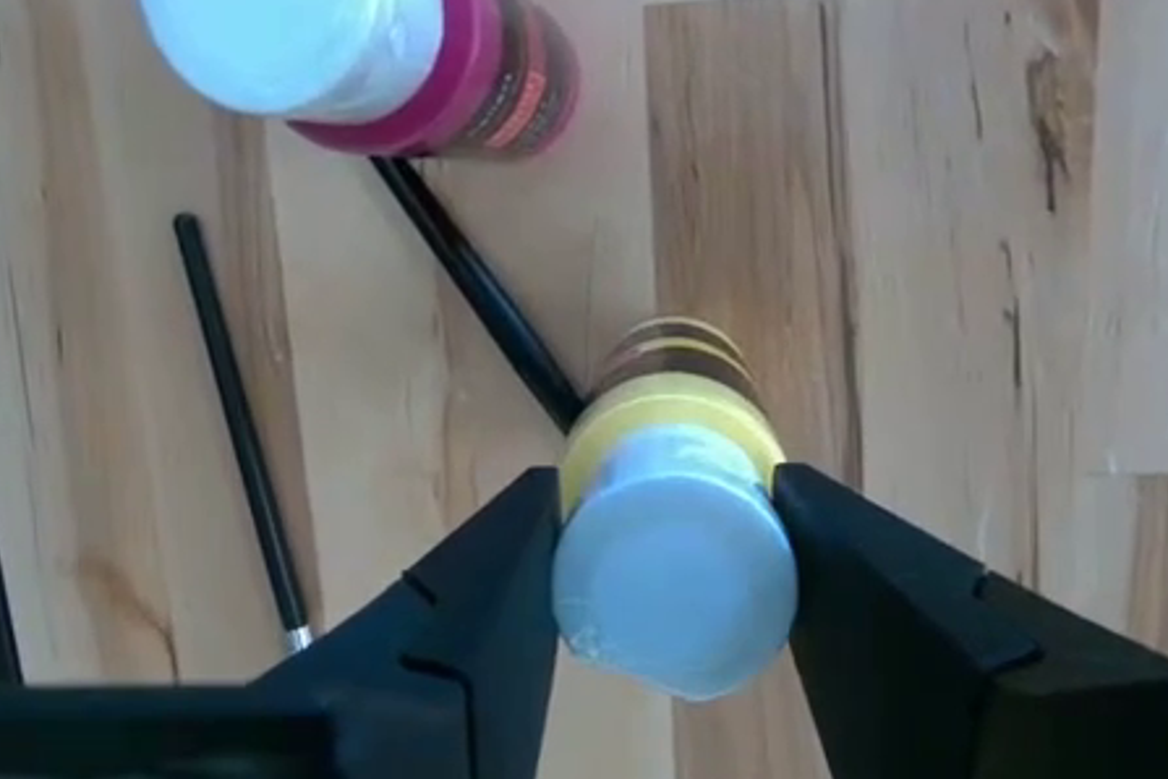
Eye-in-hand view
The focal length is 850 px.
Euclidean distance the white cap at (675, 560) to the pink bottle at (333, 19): 67 mm
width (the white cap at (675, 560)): 25 mm
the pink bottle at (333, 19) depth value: 87 mm
